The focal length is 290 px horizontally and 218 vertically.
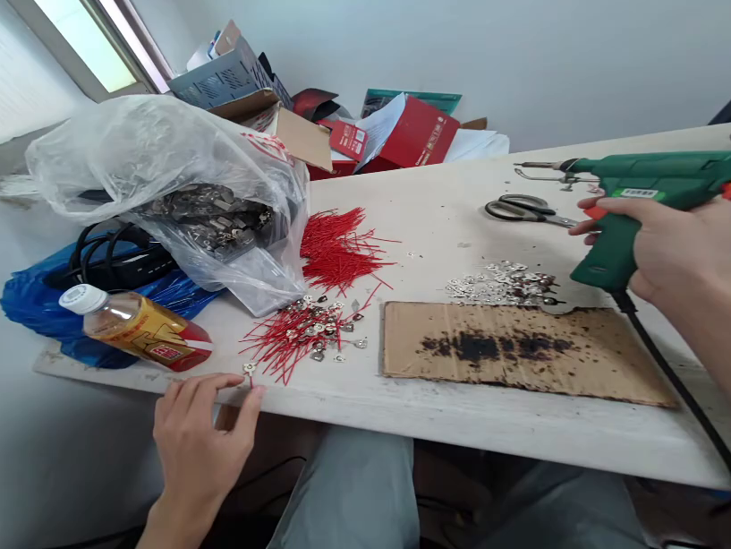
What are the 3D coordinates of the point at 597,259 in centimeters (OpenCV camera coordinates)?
(21.1, -1.9, 34.5)

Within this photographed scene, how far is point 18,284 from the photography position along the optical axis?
190 mm

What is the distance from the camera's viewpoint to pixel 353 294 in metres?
0.39

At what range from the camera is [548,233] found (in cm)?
44.8

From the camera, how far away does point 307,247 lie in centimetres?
44.8

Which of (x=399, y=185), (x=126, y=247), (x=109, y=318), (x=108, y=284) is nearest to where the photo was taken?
(x=109, y=318)

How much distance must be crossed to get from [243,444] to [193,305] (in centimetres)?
23.0

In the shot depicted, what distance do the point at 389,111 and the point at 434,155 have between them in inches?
10.12

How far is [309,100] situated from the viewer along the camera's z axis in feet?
3.08

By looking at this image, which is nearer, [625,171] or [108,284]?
[108,284]

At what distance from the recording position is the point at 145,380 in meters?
0.31

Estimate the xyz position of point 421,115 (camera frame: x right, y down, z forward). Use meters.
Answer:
(0.170, -0.690, 1.016)

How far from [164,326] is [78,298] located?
0.09 meters

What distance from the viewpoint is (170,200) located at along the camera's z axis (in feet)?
1.12

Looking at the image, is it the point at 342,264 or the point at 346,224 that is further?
the point at 346,224

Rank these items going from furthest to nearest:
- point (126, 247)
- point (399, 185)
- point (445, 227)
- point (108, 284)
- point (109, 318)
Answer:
point (399, 185)
point (445, 227)
point (126, 247)
point (108, 284)
point (109, 318)

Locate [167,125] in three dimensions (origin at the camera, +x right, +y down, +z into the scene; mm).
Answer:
(-210, -215, 262)

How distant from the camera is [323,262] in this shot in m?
0.43

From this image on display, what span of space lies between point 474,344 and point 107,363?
434mm

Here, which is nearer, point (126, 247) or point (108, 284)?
point (108, 284)

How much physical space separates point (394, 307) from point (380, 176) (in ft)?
1.35

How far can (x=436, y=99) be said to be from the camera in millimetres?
1104

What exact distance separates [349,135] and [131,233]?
897mm
